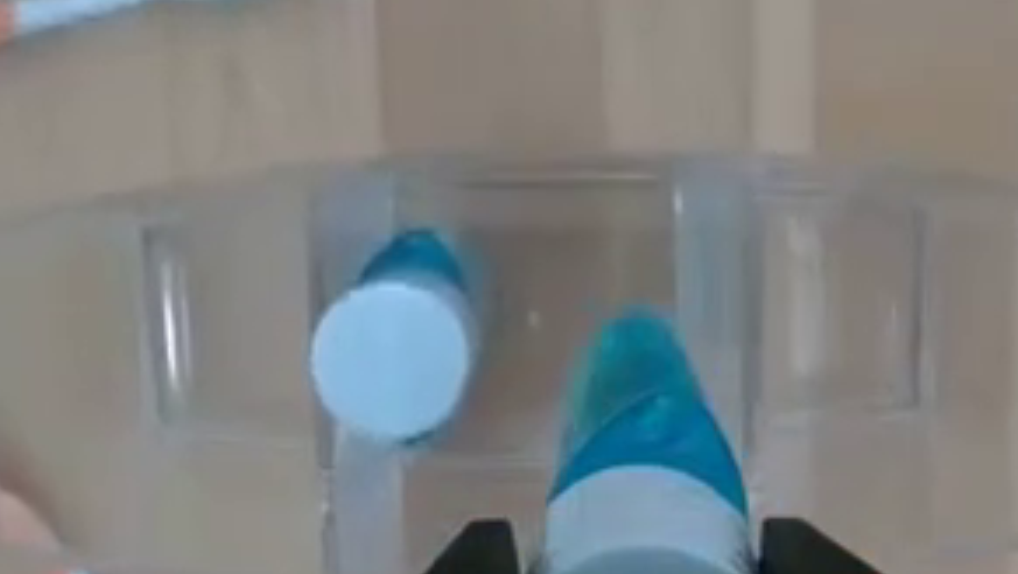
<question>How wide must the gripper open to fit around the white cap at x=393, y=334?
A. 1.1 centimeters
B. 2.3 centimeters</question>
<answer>B.</answer>
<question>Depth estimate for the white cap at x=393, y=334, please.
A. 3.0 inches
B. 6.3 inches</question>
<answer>B.</answer>
